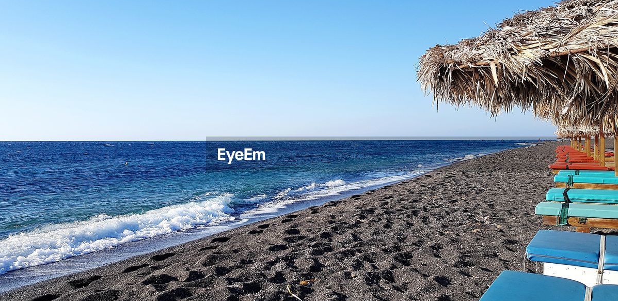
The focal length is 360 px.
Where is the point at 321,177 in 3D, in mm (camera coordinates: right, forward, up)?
(682, 19042, -1442)

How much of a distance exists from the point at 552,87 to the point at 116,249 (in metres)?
6.82

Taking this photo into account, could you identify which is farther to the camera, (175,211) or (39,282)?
(175,211)

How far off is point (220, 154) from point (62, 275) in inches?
1920

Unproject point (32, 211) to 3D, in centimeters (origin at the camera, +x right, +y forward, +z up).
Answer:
(-840, 1079, -184)

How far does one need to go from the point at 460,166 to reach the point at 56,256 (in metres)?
19.2

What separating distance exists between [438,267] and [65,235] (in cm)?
694

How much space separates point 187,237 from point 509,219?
19.2 ft

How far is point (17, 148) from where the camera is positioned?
250 feet

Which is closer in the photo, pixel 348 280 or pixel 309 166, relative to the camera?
pixel 348 280

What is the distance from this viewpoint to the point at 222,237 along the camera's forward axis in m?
6.27

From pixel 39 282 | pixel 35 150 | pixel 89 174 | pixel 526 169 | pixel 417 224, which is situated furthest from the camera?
pixel 35 150

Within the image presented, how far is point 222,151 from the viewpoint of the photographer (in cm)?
6159

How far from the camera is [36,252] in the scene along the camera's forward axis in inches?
239

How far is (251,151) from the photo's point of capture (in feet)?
191

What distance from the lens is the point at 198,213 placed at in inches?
360

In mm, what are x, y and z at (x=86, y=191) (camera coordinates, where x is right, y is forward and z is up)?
(-9566, 15317, -1768)

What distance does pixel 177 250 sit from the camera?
5669 mm

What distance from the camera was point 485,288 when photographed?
334cm

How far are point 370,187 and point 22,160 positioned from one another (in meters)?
39.4

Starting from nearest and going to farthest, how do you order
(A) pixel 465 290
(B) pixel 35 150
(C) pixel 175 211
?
(A) pixel 465 290
(C) pixel 175 211
(B) pixel 35 150

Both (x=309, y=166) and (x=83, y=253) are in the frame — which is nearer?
(x=83, y=253)

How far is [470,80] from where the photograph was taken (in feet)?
11.5
